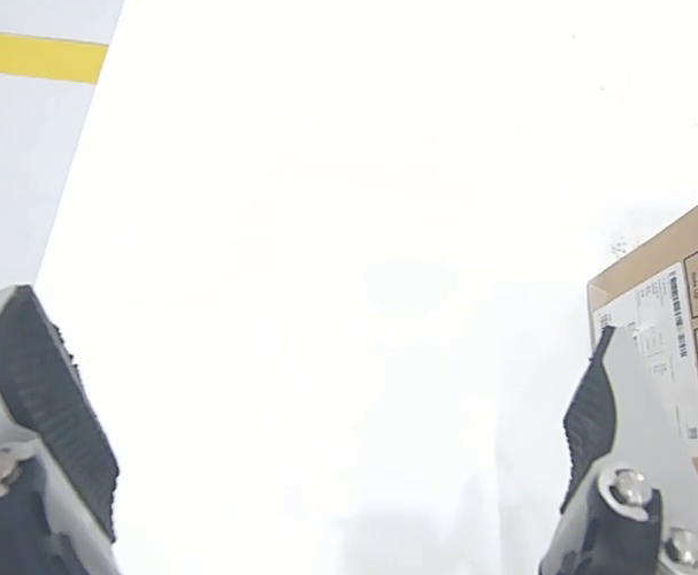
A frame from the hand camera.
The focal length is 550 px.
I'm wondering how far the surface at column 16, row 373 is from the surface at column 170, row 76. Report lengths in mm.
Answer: Somewhere around 390 mm.
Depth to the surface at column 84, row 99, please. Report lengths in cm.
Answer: 110.0 cm or so.
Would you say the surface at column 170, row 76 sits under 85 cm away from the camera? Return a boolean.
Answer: True
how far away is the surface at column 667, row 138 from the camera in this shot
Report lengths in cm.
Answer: 44.5 cm or so.
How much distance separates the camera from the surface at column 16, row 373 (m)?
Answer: I'd estimate 0.087 m.
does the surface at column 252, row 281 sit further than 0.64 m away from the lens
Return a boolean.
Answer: False
